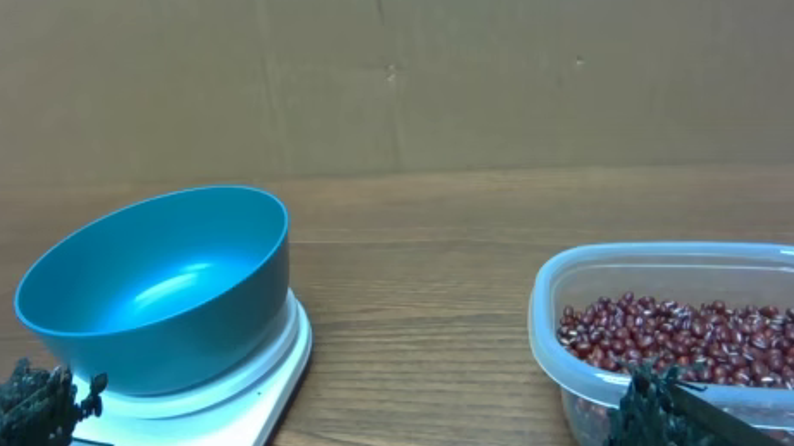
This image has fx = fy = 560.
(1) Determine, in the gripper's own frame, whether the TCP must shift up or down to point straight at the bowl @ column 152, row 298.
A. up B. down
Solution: B. down
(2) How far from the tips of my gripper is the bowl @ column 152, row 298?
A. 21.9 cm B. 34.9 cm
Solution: B. 34.9 cm
